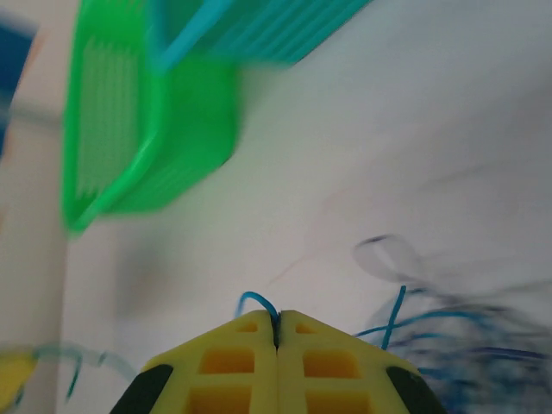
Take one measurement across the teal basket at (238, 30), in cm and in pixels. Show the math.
True size ≈ 12.9 cm
Opposite edges: (148, 34), (329, 34)
Size in the image = 329 − 148 = 181 px
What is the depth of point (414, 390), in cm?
5.7
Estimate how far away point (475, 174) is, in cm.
17.1
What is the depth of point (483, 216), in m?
0.166
